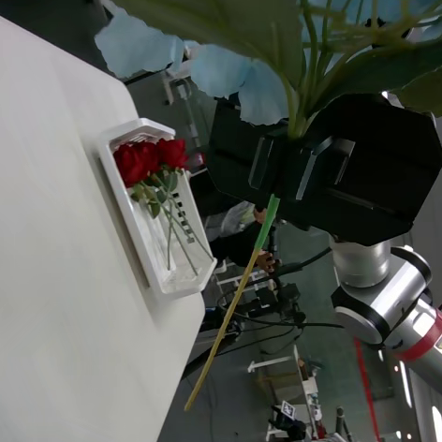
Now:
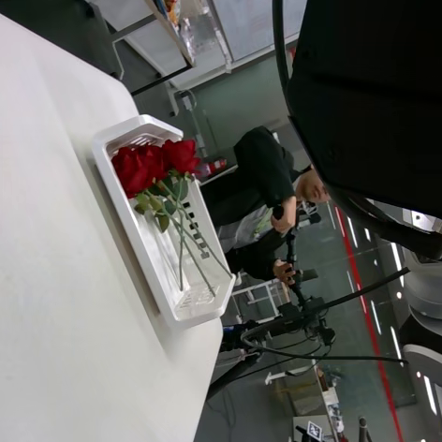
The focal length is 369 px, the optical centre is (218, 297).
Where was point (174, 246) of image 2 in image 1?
[164, 231]
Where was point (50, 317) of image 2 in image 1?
[64, 279]
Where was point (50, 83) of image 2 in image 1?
[64, 88]
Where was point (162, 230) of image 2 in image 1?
[153, 216]
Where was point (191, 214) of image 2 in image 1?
[179, 204]
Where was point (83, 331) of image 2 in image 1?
[89, 293]
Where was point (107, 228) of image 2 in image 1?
[107, 212]
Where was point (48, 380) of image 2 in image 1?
[63, 326]
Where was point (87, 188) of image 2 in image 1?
[92, 178]
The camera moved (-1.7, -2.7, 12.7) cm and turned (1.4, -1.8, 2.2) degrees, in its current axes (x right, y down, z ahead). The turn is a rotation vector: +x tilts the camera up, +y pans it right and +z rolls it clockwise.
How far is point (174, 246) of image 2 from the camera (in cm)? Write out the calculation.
Same point in image 1: (164, 231)
Lens distortion: small
Corrected for the turn = (164, 231) rotated by (-1.4, 1.8, -2.2) degrees = (174, 242)
Disparity in y = 242 - 246 = -4 px, too small to triangulate
Estimated depth: about 86.7 cm
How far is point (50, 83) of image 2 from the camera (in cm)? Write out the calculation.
Same point in image 1: (64, 88)
Lens distortion: small
Corrected for the turn = (64, 88) rotated by (-1.4, 1.8, -2.2) degrees = (72, 108)
Disparity in y = 108 - 83 = 25 px
Pixels from centre = 108 - 297 = -189 px
Depth = (focal length * move down - pixels from centre * move ahead) / disparity = (369 * (-2.7) - (-189) * 12.7) / 25 = (-996.3 - (-2400.3)) / 25 = 1404 / 25 = 56.2 cm
